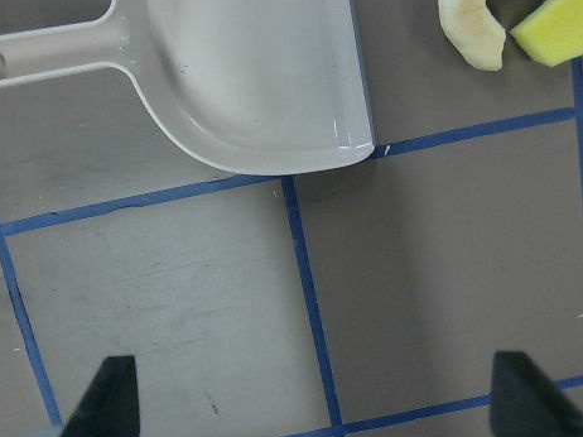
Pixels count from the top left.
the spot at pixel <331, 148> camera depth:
464 mm
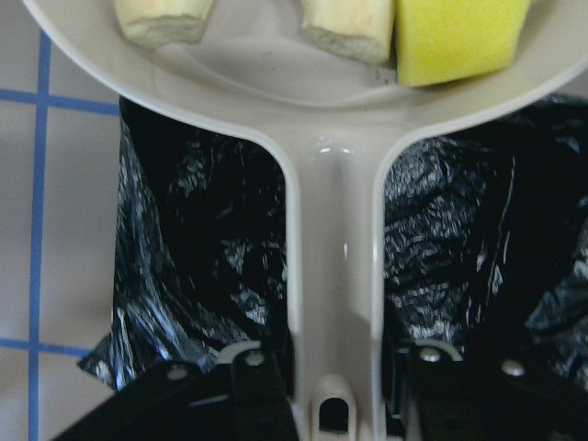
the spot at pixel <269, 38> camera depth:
175 mm
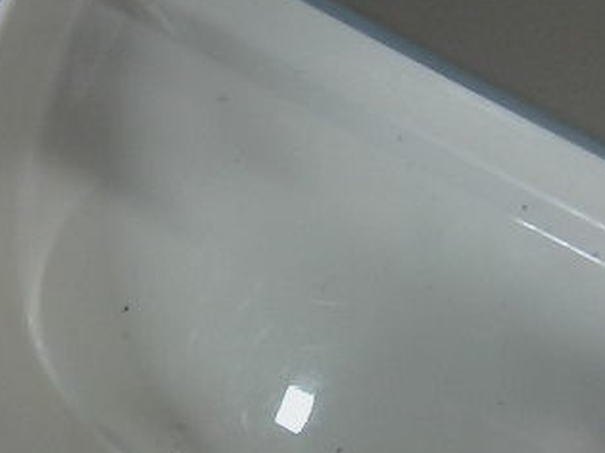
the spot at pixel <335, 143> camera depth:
263 mm
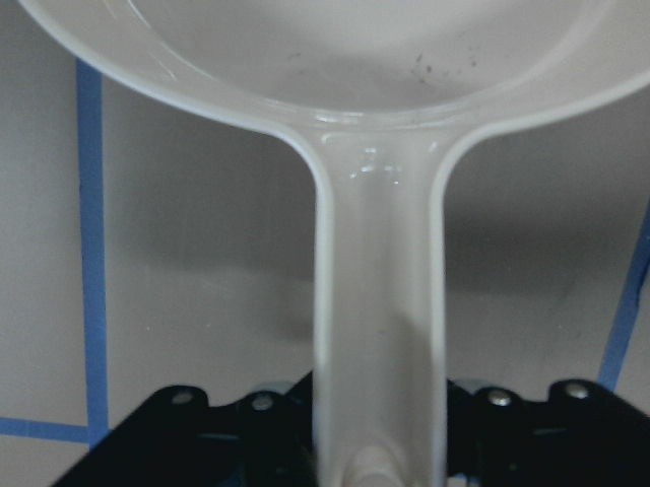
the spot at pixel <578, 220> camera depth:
202 mm
